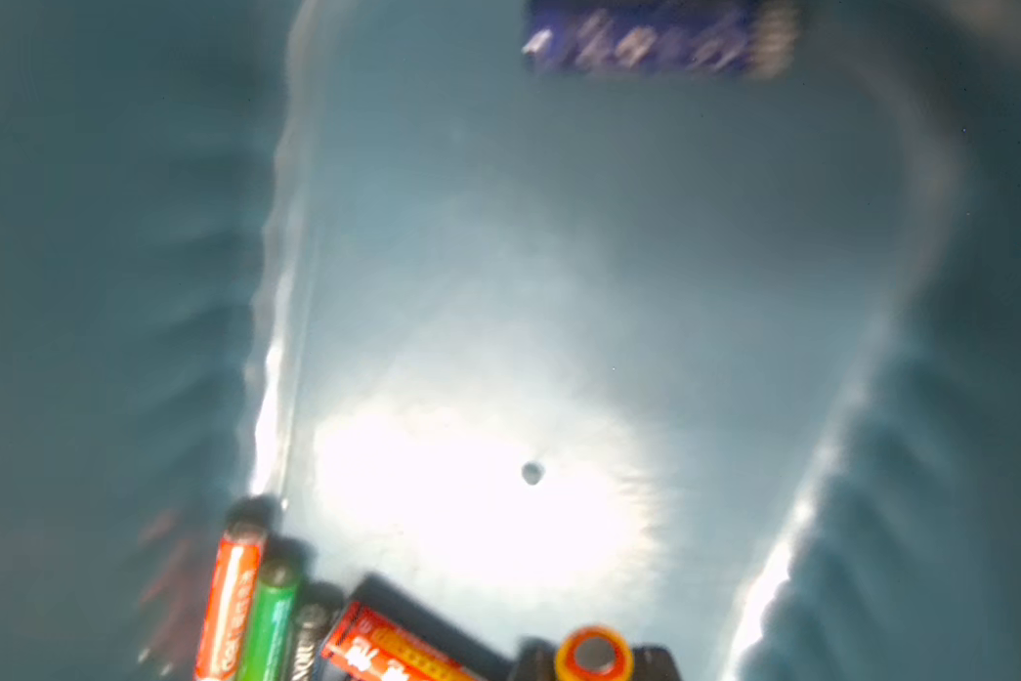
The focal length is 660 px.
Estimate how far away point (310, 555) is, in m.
0.168
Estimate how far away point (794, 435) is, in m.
0.154
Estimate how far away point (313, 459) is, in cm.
16.0
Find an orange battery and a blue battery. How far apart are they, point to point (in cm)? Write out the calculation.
Orange battery: at (591, 660), depth ≈ 8.5 cm
Blue battery: at (605, 21), depth ≈ 12.5 cm
Difference in the image plane ≈ 9.3 cm
Depth difference = 12.5 − 8.5 = 4.0 cm
Straight-line distance = √(difference in the image plane² + depth difference²) = √(9.3² + 4.0²) = 10.1 cm
